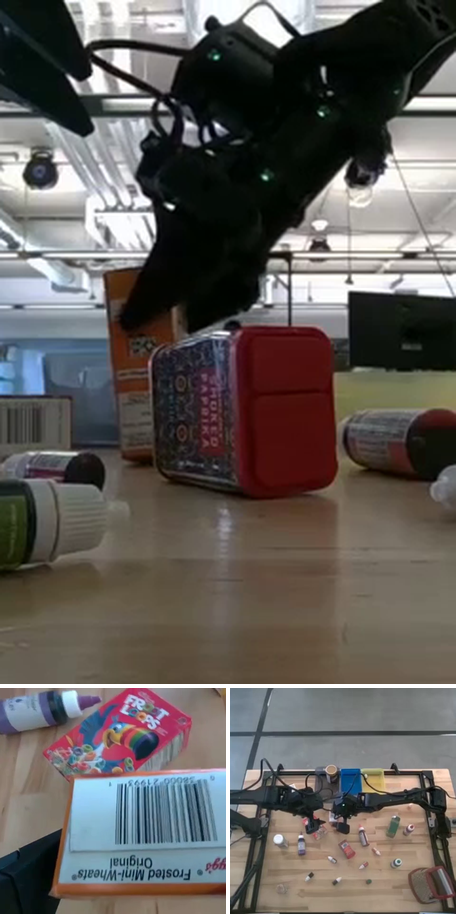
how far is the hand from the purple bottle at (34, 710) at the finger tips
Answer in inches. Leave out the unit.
7.6
